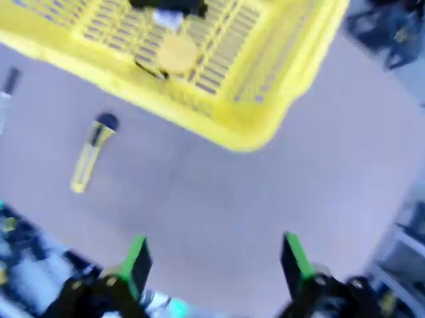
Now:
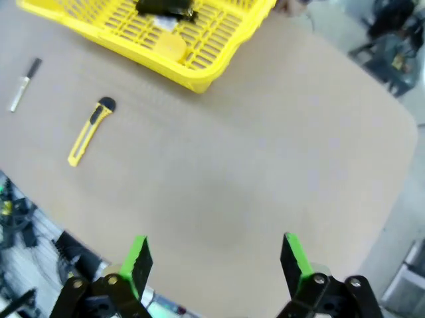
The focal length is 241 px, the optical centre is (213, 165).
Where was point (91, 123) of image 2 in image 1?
[93, 146]
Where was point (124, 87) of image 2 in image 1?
[126, 101]
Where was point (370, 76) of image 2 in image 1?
[390, 78]
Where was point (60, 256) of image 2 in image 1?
[72, 267]
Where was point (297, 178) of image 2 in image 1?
[317, 190]
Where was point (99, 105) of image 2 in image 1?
[98, 124]
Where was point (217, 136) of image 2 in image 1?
[237, 154]
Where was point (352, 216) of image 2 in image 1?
[363, 219]
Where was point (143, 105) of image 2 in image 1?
[151, 121]
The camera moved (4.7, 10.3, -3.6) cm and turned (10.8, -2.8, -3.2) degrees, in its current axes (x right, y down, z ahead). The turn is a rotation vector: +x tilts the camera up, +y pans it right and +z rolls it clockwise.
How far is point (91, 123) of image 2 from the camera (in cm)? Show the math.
Match in image 1: (93, 146)
Lens distortion: too large to triangulate
Estimated depth: about 39.1 cm
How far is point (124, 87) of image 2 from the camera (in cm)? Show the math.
Match in image 1: (126, 101)
Lens distortion: too large to triangulate
Estimated depth: about 40.3 cm
